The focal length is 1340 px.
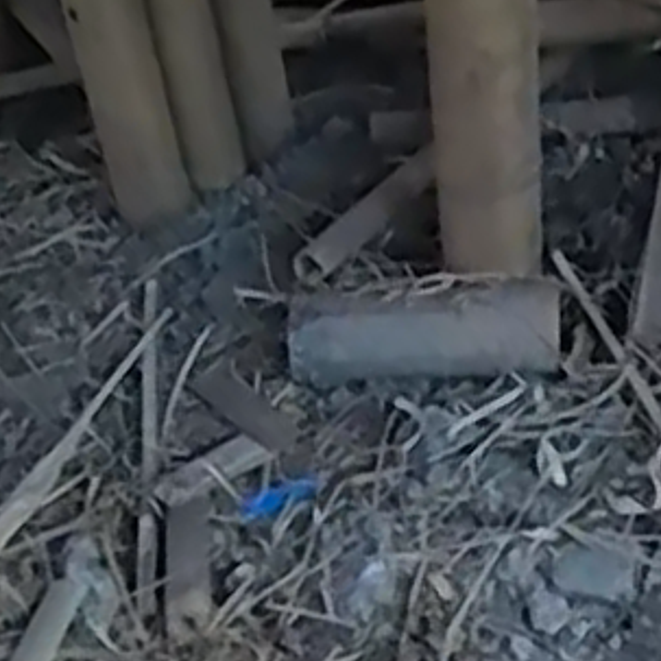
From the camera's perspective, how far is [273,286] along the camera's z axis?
1319 millimetres

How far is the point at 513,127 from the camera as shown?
1208mm

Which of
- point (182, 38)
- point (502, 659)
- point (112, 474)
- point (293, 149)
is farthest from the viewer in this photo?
point (293, 149)

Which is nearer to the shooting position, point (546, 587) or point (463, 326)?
point (546, 587)

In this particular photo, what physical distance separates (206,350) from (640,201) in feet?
1.64

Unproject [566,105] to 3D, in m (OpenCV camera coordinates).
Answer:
(0.274, -0.261, 1.542)

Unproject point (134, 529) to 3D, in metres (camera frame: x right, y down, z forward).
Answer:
(-0.168, 0.170, 1.166)

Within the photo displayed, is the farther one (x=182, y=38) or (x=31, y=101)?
(x=31, y=101)

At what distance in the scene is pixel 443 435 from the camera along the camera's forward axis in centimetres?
122.2

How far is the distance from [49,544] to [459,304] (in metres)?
0.42

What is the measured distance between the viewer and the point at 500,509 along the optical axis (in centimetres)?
114.3

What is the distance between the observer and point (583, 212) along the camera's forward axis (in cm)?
143.6

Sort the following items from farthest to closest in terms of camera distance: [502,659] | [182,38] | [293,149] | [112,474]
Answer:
[293,149] > [182,38] > [112,474] > [502,659]

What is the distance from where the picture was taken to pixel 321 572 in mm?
1114

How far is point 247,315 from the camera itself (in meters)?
1.37

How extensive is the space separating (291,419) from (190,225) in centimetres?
33.9

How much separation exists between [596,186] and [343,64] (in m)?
0.40

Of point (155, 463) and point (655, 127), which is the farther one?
point (655, 127)

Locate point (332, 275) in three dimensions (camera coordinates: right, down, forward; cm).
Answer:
(0.3, -5.4, 132.9)

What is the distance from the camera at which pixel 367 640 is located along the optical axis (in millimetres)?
1055

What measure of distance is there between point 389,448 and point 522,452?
0.12 metres

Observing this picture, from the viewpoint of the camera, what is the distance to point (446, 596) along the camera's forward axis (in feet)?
3.54

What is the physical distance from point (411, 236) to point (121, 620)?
50.3 centimetres
